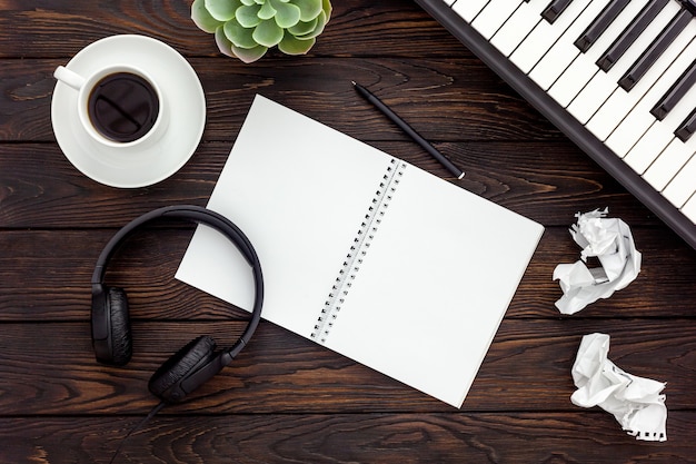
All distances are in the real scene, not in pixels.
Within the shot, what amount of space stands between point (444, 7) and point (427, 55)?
0.10 m

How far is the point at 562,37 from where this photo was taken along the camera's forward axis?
0.74 meters

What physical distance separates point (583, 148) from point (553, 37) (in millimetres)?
144

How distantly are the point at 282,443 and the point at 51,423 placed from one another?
0.99 feet

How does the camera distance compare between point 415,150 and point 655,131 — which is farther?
point 415,150

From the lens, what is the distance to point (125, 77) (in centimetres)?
78

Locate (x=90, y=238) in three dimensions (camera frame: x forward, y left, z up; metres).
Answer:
(0.87, 0.34, -0.01)

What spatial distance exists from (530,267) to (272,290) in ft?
1.12

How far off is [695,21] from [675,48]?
35 millimetres

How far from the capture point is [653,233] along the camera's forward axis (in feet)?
2.93

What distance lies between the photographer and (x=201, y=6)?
0.77 metres

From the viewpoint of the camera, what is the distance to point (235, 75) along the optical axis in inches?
34.4

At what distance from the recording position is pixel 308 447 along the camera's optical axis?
0.88 meters

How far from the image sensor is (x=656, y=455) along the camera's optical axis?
0.90m

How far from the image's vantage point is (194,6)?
77 cm

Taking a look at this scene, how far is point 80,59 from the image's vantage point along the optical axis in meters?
0.80

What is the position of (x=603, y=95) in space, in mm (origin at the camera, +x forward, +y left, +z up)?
(743, -283, 152)

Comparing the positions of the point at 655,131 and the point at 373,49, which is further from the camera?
the point at 373,49

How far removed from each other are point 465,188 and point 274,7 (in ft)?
1.10

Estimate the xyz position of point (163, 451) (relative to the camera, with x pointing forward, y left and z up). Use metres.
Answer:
(0.87, 0.24, -0.29)
